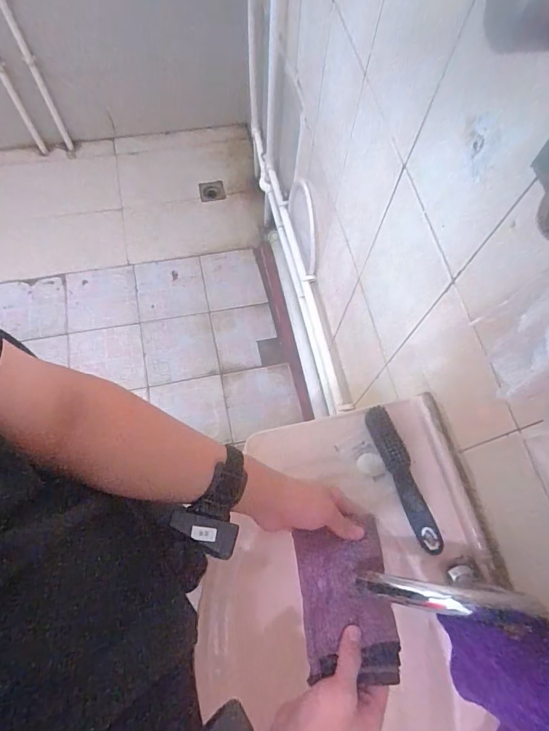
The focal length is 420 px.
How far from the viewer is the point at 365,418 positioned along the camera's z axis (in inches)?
25.26

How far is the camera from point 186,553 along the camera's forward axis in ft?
1.319

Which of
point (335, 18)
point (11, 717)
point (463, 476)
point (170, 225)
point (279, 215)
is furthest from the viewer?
point (170, 225)

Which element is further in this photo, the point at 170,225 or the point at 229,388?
the point at 170,225

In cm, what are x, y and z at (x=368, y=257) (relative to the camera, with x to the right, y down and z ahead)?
(17.6, -20.2, 78.8)

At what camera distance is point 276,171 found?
1288 millimetres

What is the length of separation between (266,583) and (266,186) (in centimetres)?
119.0

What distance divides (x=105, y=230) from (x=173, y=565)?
1.491 metres

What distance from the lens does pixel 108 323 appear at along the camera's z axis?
4.566ft

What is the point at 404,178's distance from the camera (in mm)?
615

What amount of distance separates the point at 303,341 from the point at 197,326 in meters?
0.368

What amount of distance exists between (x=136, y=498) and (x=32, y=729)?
0.175m

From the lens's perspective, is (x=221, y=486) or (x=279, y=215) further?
(x=279, y=215)

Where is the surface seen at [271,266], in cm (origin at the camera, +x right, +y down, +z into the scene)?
(-0.9, -35.5, 150.3)

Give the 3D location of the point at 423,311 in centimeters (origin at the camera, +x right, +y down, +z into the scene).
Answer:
(22.5, -8.2, 63.7)

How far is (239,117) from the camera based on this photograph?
62.77 inches

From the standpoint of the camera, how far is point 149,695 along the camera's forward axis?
13.87 inches

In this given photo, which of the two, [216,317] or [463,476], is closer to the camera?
[463,476]

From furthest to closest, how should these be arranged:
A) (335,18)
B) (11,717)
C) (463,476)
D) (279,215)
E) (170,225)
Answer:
(170,225) > (279,215) > (335,18) > (463,476) > (11,717)

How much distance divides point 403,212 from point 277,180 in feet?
2.474

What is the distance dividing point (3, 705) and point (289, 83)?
1.291 m

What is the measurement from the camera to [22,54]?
1213 millimetres

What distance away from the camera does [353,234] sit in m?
0.871
